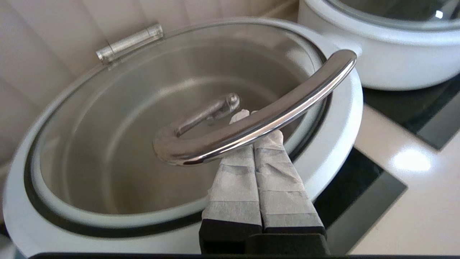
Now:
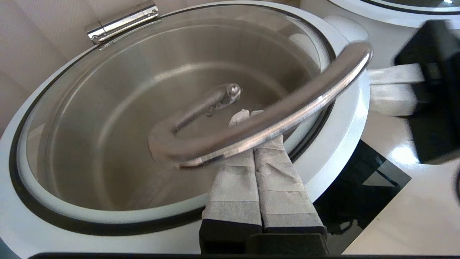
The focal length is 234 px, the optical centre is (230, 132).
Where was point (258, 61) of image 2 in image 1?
[258, 77]
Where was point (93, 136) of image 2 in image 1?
[103, 151]
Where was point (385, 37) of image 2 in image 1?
[378, 52]
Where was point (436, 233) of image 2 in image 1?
[436, 240]
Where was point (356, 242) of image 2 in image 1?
[357, 250]
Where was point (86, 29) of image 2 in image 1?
[95, 51]
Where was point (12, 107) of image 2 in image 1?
[25, 124]
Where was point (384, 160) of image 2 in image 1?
[382, 171]
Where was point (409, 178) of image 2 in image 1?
[408, 187]
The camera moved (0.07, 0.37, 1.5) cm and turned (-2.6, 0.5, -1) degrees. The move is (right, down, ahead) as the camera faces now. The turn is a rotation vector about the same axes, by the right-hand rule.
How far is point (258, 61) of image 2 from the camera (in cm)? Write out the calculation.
Match in image 1: (258, 77)
Lens distortion: small
Corrected for the turn = (258, 77) rotated by (2.6, -0.5, 1) degrees = (257, 66)
Parallax in y = 66 − 61 = 5 px, too small to triangulate
Depth by eye ≈ 34.7 cm
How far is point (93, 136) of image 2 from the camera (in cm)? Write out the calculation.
Match in image 1: (103, 151)
Lens distortion: small
Corrected for the turn = (103, 151) rotated by (2.6, -0.5, 1) degrees = (100, 138)
Parallax in x = 100 − 93 = 7 px, too small to triangulate
Depth by eye ≈ 31.2 cm
